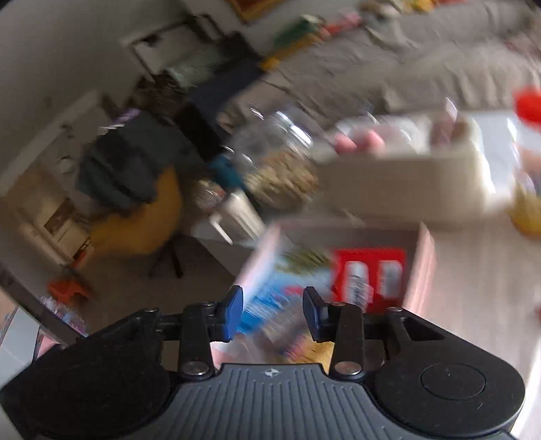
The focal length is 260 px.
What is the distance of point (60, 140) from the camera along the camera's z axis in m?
3.32

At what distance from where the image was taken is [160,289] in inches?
67.27

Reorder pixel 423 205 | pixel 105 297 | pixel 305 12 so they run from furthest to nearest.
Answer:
pixel 105 297 → pixel 305 12 → pixel 423 205

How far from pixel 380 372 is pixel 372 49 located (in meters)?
2.01

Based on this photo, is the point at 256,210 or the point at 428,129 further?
the point at 256,210

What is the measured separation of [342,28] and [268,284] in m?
1.99

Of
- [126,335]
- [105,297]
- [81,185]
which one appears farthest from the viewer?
[105,297]

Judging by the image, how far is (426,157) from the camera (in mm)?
217

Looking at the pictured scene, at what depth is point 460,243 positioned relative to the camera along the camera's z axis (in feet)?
0.78

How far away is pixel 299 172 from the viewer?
2.084ft

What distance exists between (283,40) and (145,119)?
1339mm

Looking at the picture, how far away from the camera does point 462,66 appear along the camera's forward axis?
2.614ft

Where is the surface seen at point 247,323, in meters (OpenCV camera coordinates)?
(-0.027, 0.116, 0.275)

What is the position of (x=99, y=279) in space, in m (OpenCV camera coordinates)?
(-2.152, 0.727, 2.686)

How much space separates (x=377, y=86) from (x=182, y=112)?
1.55m

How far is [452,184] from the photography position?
0.21 metres

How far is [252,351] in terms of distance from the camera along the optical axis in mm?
238

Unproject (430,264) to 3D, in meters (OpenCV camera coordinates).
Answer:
(0.156, 0.041, 0.216)

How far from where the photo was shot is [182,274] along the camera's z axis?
1.68 m

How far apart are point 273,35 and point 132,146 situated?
1736 millimetres

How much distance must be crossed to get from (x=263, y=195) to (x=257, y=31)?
2.24 m

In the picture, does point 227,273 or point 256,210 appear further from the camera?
point 227,273

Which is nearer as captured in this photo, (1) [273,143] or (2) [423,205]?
(2) [423,205]
